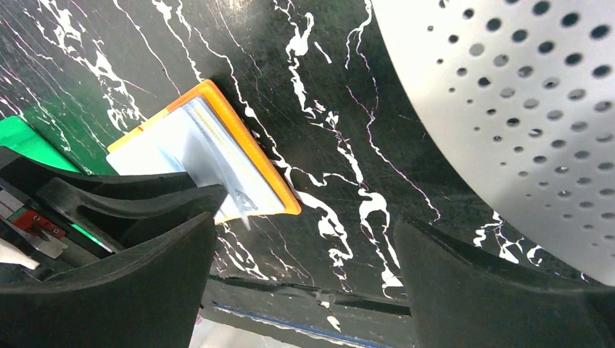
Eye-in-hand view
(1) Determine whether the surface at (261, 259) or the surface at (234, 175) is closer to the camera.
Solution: The surface at (234, 175).
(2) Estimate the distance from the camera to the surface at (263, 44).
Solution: 6.0 in.
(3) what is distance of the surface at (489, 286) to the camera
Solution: 2.8 in.
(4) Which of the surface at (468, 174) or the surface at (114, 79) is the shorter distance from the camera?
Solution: The surface at (468, 174).
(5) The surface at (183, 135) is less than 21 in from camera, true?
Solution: Yep.
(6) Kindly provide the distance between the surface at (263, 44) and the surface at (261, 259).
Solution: 8.4 in.
